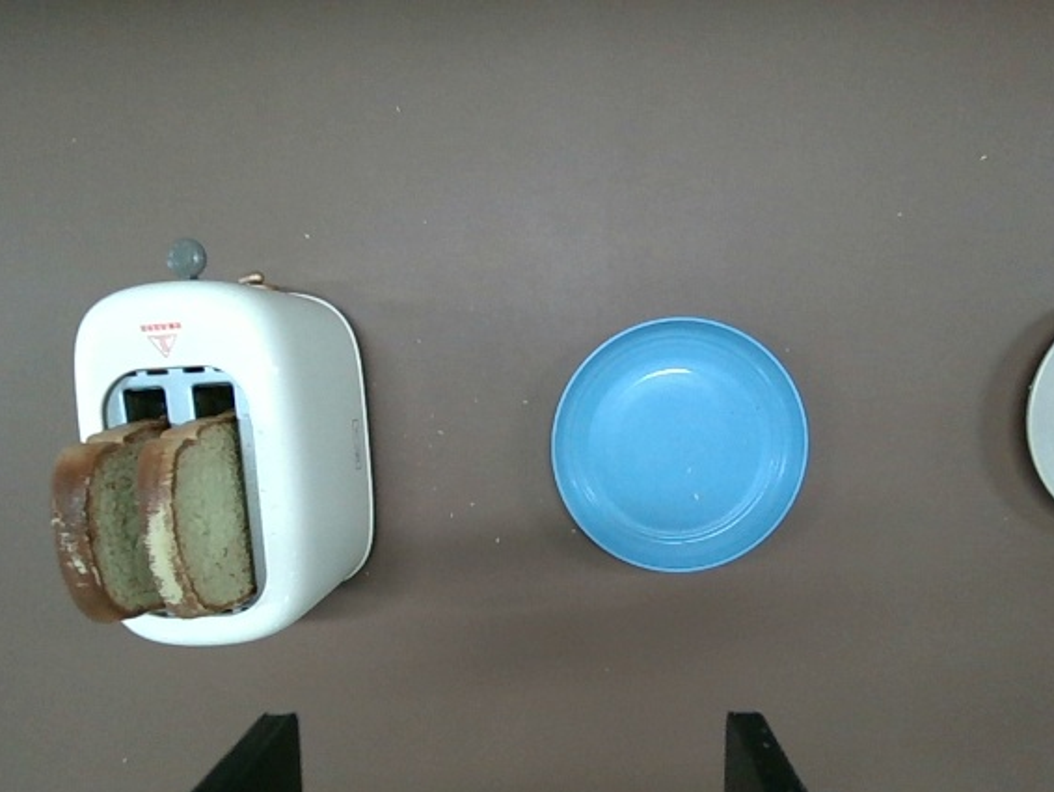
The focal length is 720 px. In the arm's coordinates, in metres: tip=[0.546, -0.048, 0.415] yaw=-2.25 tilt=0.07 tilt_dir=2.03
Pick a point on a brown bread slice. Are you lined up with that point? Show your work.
Brown bread slice: at (94, 485)
Where the gripper would land: (563, 456)
Gap right in the picture: about -0.232 m
Gap up in the picture: about 0.022 m (measured parallel to the ground, though from here the point appears below the landing spot)
Picture right, in the arm's axes = (cos(yaw), sin(yaw)) = (cos(-2.25), sin(-2.25)) = (-0.628, -0.778)
Picture up, in the arm's axes = (-sin(yaw), cos(yaw)) = (0.778, -0.628)
Move = gap right * picture right + gap up * picture up = -0.232 * (-0.628, -0.778) + 0.022 * (0.778, -0.628) = (0.163, 0.167) m
New position = tip + move = (0.546, -0.048) + (0.163, 0.167) = (0.709, 0.119) m
Distance to move = sqrt(0.163^2 + 0.167^2) = 0.233 m
Lined up (within 0.02 m)? 0.233 >= 0.02, so no
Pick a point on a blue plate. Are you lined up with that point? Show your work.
Blue plate: at (680, 423)
Where the gripper would land: (563, 456)
Gap right in the picture: about 0.093 m
Gap up in the picture: about 0.023 m
Picture right, in the arm's axes = (cos(yaw), sin(yaw)) = (cos(-2.25), sin(-2.25)) = (-0.628, -0.778)
Picture up, in the arm's axes = (-sin(yaw), cos(yaw)) = (0.778, -0.628)
Move = gap right * picture right + gap up * picture up = 0.093 * (-0.628, -0.778) + 0.023 * (0.778, -0.628) = (-0.041, -0.087) m
New position = tip + move = (0.546, -0.048) + (-0.041, -0.087) = (0.505, -0.135) m
Distance to move = sqrt((-0.041)^2 + (-0.087)^2) = 0.096 m
Lined up (within 0.02 m)? 0.096 >= 0.02, so no
